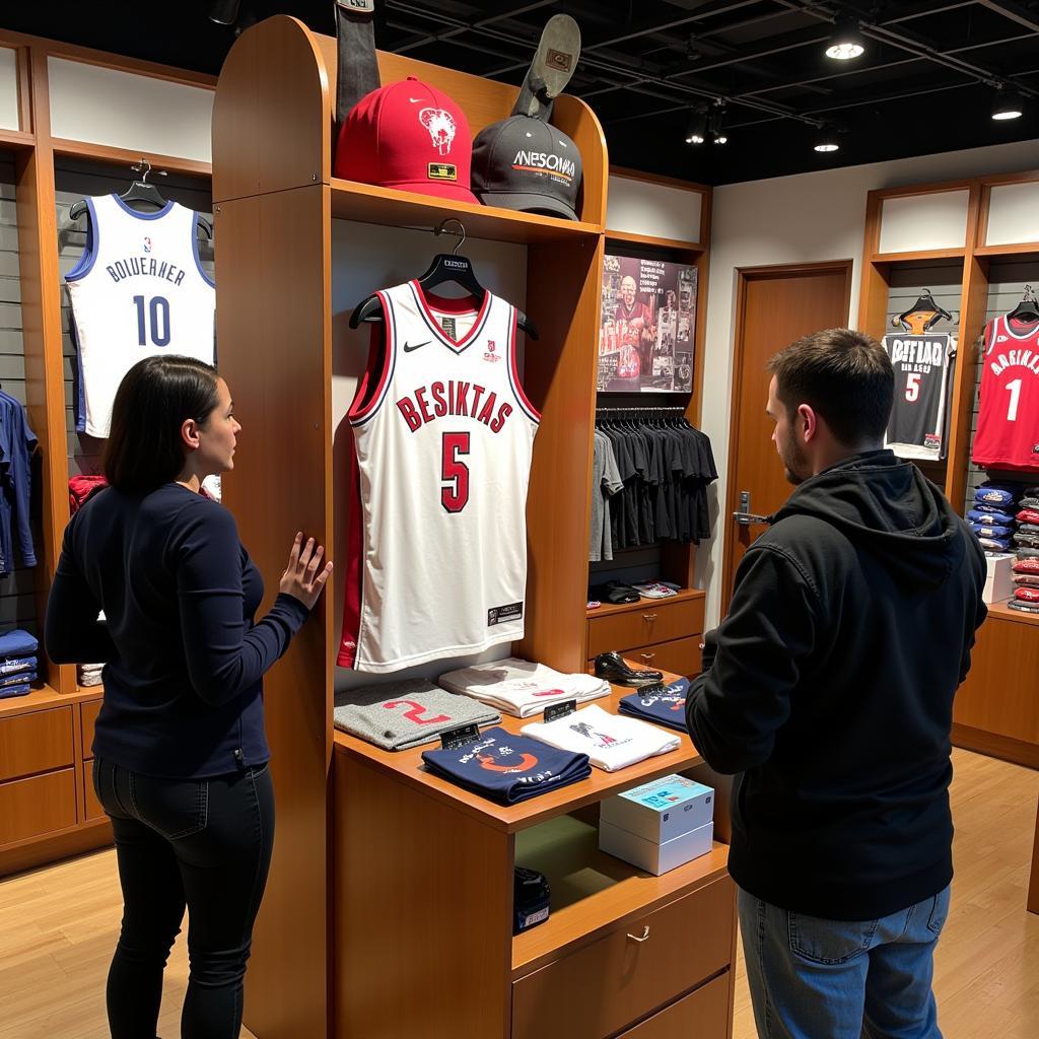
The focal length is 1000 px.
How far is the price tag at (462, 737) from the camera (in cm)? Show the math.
Edge pixels: (440, 743), (479, 729)
True size: about 9.1 cm
Size in pixels = sqrt((479 - 440)^2 + (743 - 729)^2) = 41 px
Distance = focal length * true size / size in pixels = 1000 * 9.1 / 41 = 222.0 cm
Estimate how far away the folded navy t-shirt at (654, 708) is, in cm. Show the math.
Edge pixels: (619, 704), (685, 704)
True size: about 16.6 cm
Size in pixels = 685 - 619 = 66 px
Distance = focal length * true size / size in pixels = 1000 * 16.6 / 66 = 251.5 cm
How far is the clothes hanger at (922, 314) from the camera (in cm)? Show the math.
Edge pixels: (894, 327), (931, 292)
True size: about 25.7 cm
Size in pixels = sqrt((931 - 894)^2 + (327 - 292)^2) = 51 px
Distance = focal length * true size / size in pixels = 1000 * 25.7 / 51 = 503.9 cm
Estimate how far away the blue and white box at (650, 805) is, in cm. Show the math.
Edge pixels: (602, 825), (710, 787)
True size: about 26.7 cm
Size in pixels = sqrt((710 - 602)^2 + (825 - 787)^2) = 114 px
Distance = focal length * true size / size in pixels = 1000 * 26.7 / 114 = 234.2 cm
